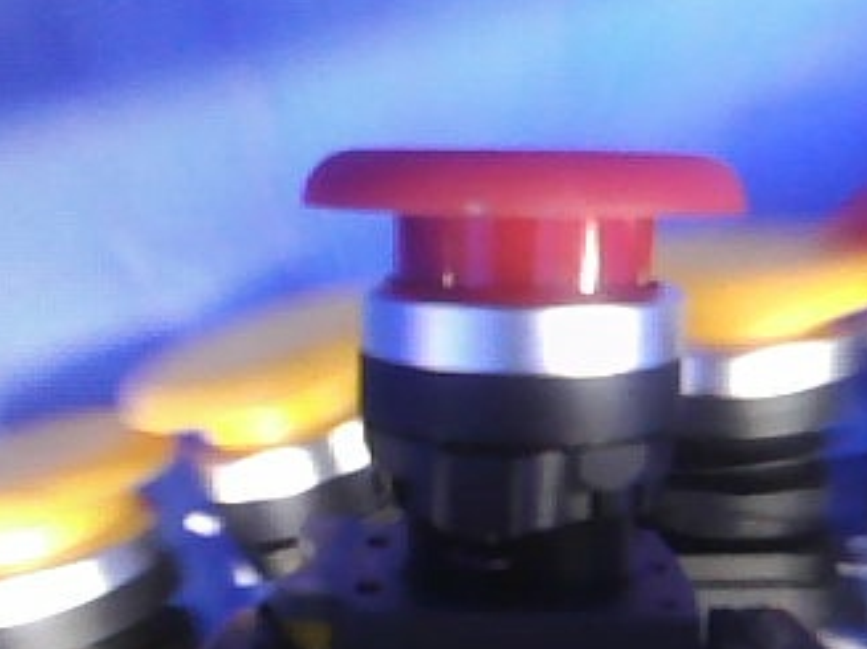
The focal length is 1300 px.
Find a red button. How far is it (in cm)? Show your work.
Location: (505, 226)
Edge pixels: (524, 152), (524, 303)
Size in pixels = 303 - 152 = 151 px
Real size ≈ 1.2 cm
Depth = focal length × real size / size in pixels = 1300 × 1.2 / 151 = 10.3 cm
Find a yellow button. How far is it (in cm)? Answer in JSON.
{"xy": [762, 284], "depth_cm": 18.4}
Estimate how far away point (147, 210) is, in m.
0.203
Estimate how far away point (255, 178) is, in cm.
20.3
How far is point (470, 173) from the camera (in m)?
0.101
